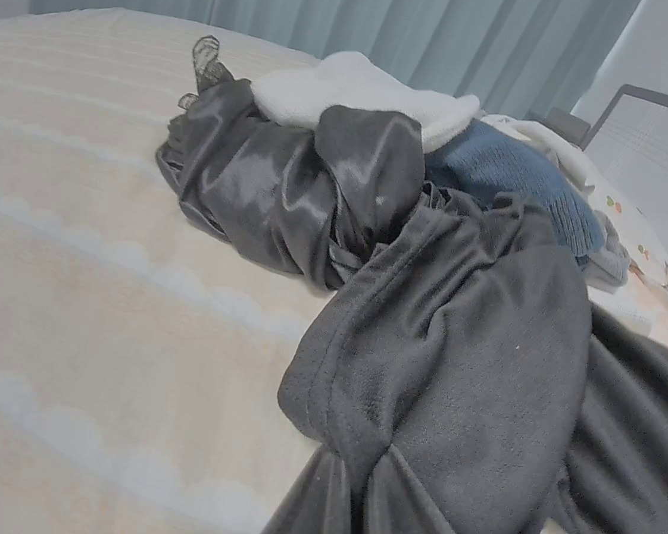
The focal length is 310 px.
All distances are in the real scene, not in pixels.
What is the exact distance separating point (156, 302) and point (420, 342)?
0.114 meters

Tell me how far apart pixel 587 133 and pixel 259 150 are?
130.8 centimetres

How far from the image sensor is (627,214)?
0.464m

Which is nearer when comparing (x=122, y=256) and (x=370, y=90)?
(x=122, y=256)

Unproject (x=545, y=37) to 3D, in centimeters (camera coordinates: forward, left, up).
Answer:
(97.8, -89.0, 101.8)

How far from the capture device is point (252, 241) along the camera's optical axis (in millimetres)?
152

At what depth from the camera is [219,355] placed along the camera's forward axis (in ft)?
0.380

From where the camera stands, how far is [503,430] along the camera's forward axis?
0.323 feet

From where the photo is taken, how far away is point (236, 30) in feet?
4.093

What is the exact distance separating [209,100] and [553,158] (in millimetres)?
339

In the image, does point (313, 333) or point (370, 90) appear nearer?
point (313, 333)

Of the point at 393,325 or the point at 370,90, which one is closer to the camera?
the point at 393,325

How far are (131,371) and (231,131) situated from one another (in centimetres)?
14.5

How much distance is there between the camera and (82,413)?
0.081m

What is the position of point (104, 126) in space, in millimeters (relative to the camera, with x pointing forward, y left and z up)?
(211, 189, 117)

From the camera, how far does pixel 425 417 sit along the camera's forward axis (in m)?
0.102

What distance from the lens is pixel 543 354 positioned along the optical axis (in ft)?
0.403

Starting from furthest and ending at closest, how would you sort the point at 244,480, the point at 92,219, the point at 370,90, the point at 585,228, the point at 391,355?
the point at 585,228
the point at 370,90
the point at 92,219
the point at 391,355
the point at 244,480

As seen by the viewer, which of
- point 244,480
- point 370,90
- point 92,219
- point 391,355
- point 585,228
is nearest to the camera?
point 244,480

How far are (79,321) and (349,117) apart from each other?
16.1 cm

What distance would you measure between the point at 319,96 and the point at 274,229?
0.366ft

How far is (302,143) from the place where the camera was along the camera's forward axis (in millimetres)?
162

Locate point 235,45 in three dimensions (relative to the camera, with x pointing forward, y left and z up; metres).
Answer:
(0.677, 0.255, 0.563)
